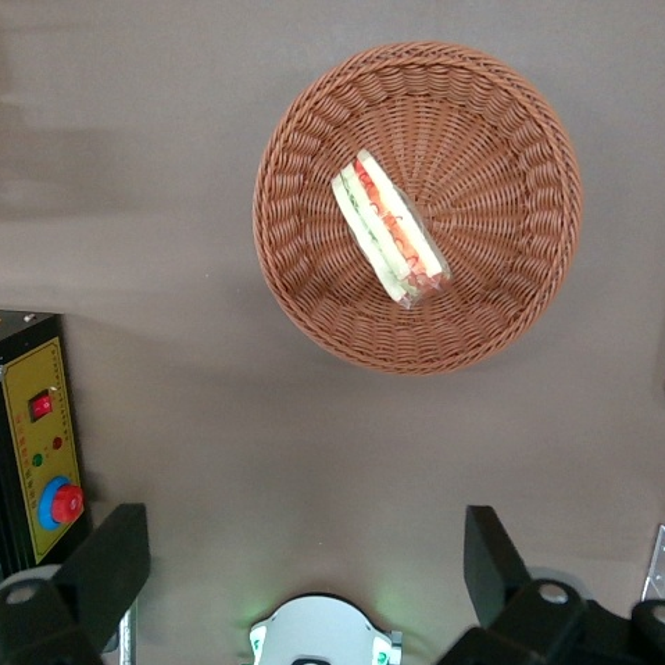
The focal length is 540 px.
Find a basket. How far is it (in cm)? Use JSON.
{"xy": [512, 168], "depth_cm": 50.2}
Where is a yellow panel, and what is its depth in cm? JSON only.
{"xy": [39, 447], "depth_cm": 57.0}
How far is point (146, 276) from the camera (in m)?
0.578
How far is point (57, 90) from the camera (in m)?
0.523
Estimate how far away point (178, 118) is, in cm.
52.3
